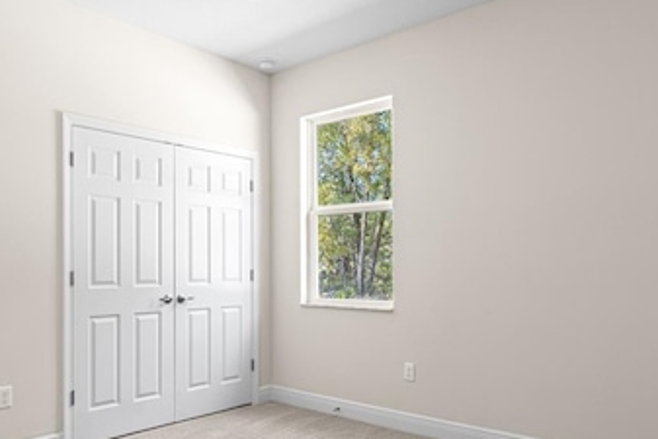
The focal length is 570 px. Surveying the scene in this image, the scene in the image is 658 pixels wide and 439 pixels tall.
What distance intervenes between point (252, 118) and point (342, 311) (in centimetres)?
182

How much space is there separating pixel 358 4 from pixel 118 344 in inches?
109

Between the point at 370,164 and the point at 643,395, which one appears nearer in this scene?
the point at 643,395

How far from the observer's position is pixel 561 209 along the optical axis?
3476mm

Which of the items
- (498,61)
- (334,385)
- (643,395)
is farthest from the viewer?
(334,385)

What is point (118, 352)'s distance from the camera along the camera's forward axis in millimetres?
3811

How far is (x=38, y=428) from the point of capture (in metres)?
3.33

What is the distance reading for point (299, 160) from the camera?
4863mm

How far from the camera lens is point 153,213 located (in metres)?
4.13

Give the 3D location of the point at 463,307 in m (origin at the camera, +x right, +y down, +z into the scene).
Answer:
(0.88, 0.59, 3.83)

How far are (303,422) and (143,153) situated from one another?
230 centimetres

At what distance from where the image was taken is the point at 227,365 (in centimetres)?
455

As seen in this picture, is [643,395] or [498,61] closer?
[643,395]

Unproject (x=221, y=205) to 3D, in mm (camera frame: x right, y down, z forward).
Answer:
(-879, -101, 4624)

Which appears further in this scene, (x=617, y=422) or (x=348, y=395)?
(x=348, y=395)

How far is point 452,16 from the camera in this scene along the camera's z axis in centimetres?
403

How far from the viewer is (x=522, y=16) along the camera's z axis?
12.2ft

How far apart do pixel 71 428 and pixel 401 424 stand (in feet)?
7.31

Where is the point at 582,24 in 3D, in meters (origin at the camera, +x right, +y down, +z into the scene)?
(1.44, -1.10, 3.48)

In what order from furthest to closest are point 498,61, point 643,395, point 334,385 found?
point 334,385 → point 498,61 → point 643,395

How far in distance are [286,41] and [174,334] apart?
7.71 ft

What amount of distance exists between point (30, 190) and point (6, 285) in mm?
597

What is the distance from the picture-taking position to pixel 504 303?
3.66 m
